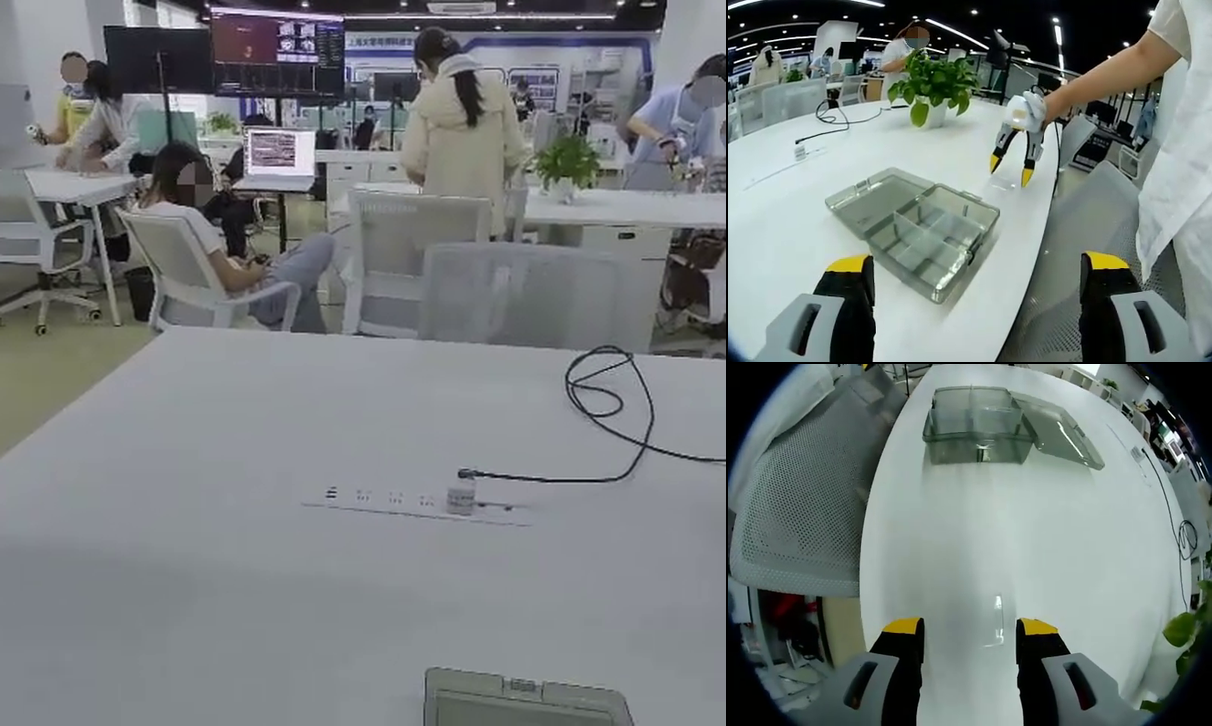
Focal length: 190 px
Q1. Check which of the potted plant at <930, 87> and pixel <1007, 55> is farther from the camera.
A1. pixel <1007, 55>

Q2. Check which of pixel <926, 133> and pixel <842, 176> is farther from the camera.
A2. pixel <926, 133>

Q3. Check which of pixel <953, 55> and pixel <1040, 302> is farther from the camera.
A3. pixel <953, 55>

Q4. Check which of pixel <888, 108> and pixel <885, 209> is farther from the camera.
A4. pixel <888, 108>

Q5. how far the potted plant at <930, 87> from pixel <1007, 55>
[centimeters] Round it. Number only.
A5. 174

